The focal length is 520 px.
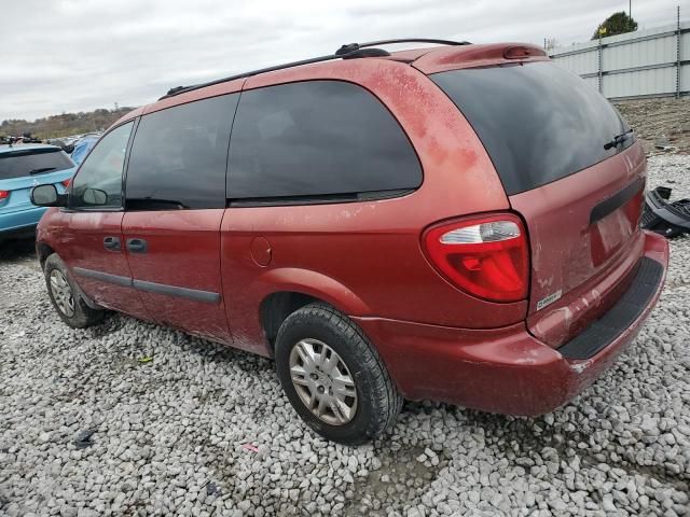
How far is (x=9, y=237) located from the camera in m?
7.20

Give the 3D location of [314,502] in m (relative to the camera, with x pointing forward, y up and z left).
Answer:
(2.27, -1.06, 0.13)

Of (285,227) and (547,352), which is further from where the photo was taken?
(285,227)

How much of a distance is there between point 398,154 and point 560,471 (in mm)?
1487

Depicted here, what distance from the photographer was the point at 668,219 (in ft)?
15.8

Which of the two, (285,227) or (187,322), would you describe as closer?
(285,227)

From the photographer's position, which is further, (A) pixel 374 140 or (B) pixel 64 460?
(B) pixel 64 460

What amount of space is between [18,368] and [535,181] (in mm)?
3947

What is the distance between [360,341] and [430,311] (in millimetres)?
404

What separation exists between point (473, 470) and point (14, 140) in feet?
32.1

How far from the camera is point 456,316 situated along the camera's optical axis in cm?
193

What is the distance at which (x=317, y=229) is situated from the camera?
2.21 metres

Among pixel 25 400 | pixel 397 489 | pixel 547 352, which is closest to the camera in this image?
pixel 547 352

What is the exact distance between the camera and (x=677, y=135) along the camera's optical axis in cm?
1114

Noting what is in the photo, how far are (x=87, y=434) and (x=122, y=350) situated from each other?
3.68 feet

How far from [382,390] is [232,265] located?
0.98 metres

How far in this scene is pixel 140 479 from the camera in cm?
254

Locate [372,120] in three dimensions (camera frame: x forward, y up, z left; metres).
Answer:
(2.13, 0.57, -0.11)

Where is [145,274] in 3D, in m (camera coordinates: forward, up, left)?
(3.30, -0.10, 1.26)

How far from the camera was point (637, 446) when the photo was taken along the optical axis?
2.24 meters

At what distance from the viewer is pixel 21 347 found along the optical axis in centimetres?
439

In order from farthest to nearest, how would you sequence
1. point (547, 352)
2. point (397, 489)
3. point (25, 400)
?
point (25, 400) > point (397, 489) > point (547, 352)

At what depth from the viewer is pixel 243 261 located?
258cm
